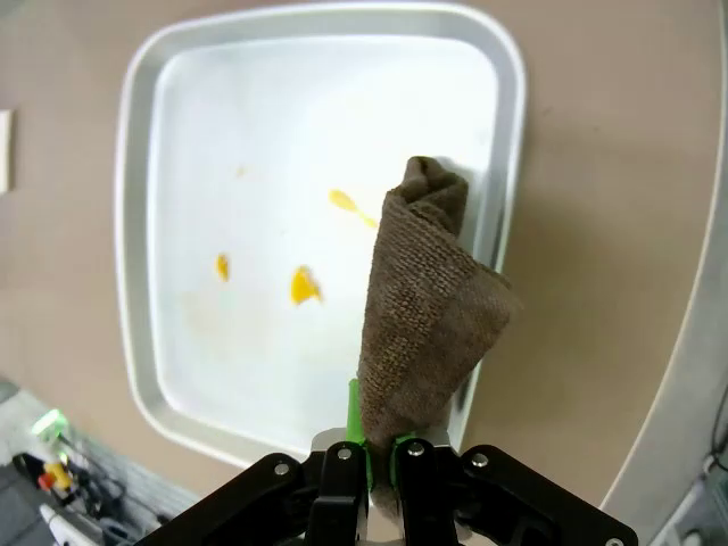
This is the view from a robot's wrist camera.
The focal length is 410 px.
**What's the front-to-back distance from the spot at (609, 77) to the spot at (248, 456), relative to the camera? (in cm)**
13.0

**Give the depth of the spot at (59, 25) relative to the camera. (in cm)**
31.6

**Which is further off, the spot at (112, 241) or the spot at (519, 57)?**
spot at (112, 241)

